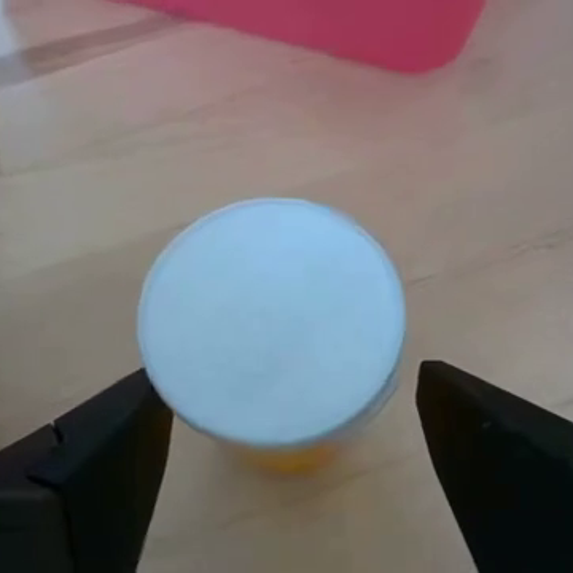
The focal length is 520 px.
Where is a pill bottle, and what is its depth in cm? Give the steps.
Position in the image: (272, 325)
Endpoints: (181, 232), (367, 418)
Size in the image = sqrt((367 - 181)^2 + (418 - 232)^2) = 263 px
True size ≈ 4.3 cm
Depth = focal length * true size / size in the image = 520 * 4.3 / 263 = 8.5 cm
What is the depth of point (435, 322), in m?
0.146
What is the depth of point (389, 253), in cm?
15.7
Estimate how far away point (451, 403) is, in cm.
8.8
